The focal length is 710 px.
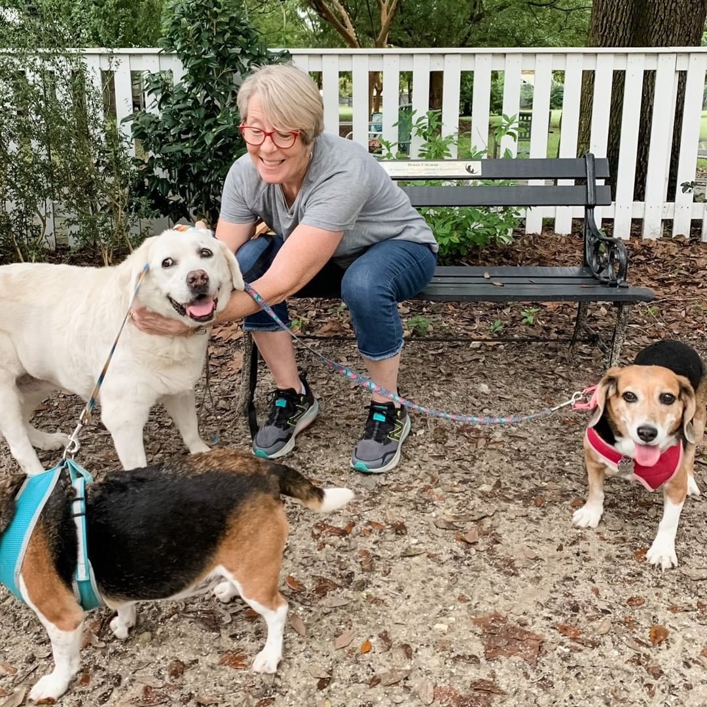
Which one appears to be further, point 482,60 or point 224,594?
point 482,60

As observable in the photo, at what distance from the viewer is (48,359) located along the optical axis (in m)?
3.25

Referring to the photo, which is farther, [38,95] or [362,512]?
[38,95]

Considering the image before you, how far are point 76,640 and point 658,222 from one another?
6.59 metres

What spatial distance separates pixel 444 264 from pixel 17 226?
375 cm

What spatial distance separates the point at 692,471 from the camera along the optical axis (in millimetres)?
3438

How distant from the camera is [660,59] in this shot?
21.8 ft

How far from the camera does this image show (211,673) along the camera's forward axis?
2.40m

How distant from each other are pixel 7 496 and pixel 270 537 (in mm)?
794

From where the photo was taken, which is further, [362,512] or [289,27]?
[289,27]

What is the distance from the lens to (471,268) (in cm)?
465

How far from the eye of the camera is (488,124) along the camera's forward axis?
6.71 meters

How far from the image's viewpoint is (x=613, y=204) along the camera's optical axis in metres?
6.98

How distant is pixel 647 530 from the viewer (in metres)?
3.09

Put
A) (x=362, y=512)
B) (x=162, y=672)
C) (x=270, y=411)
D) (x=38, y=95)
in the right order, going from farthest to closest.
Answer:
(x=38, y=95)
(x=270, y=411)
(x=362, y=512)
(x=162, y=672)

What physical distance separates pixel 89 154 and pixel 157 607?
4273 millimetres

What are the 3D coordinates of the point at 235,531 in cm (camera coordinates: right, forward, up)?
(-36, 218, -55)

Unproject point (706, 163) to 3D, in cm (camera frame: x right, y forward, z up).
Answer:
(700, 1413, 376)

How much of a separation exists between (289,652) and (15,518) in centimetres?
102

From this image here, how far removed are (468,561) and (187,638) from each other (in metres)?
1.14

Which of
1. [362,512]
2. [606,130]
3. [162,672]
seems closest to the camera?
[162,672]

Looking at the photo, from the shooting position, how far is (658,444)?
9.13 feet

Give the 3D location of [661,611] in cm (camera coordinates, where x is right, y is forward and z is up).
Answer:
(114, 263, -95)
